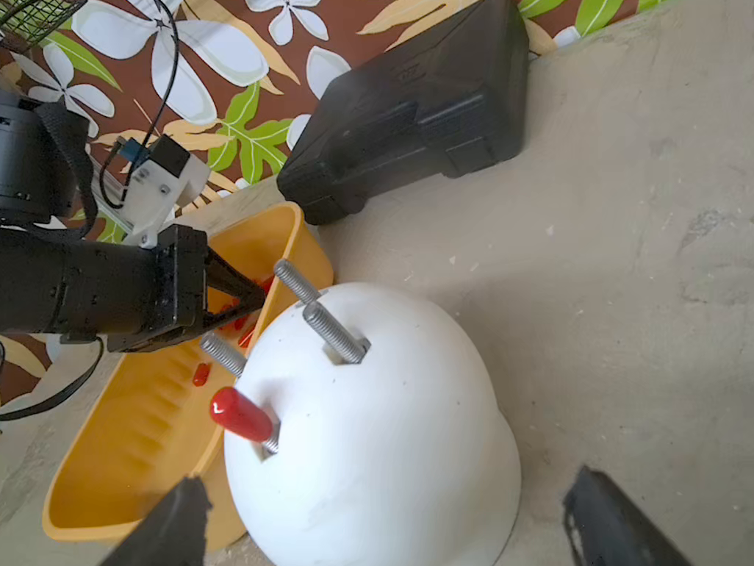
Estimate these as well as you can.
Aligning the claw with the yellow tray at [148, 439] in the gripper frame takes 19 cm to the left and 23 cm down.
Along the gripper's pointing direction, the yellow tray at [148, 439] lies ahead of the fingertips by 21 cm.
